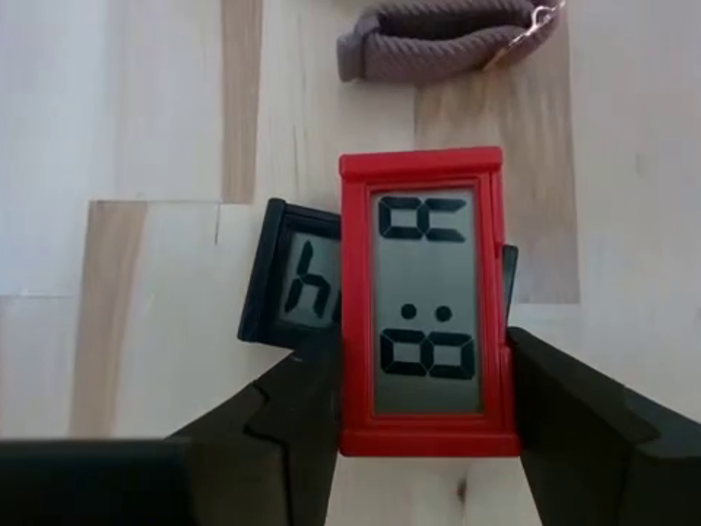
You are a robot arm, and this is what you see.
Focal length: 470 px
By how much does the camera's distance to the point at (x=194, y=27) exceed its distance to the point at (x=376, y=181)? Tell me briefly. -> 3.5 centimetres farther.
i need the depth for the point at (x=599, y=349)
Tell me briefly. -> About 12.5 centimetres from the camera.
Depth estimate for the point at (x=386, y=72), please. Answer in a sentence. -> It's about 12.4 centimetres away.
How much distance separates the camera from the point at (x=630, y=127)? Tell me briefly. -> Looks like 13.2 centimetres.
